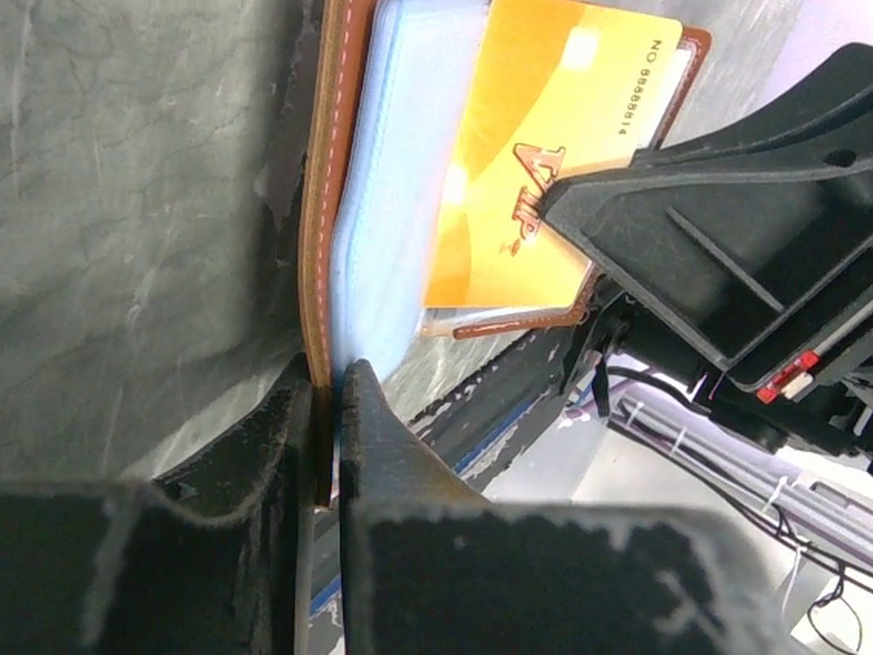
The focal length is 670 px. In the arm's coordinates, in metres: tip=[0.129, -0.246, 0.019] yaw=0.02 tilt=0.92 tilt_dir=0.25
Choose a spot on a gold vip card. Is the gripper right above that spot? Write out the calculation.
Gold vip card: at (574, 62)
Where the gripper would land: (285, 337)
Error right in the picture ≈ 0.073 m
Error up in the picture ≈ 0.051 m
Picture right, in the arm's axes = (cos(yaw), sin(yaw)) = (cos(0.02), sin(0.02)) = (1.000, 0.020)
Picture up, in the arm's axes = (-sin(yaw), cos(yaw)) = (-0.020, 1.000)
Move = error right * picture right + error up * picture up = 0.073 * (1.000, 0.020) + 0.051 * (-0.020, 1.000) = (0.072, 0.052) m
Goal = tip + move = (0.129, -0.246) + (0.072, 0.052) = (0.201, -0.194) m
Length of the move = sqrt(0.072^2 + 0.052^2) = 0.089 m
Lined up (within 0.02 m)? 0.089 >= 0.02, so no
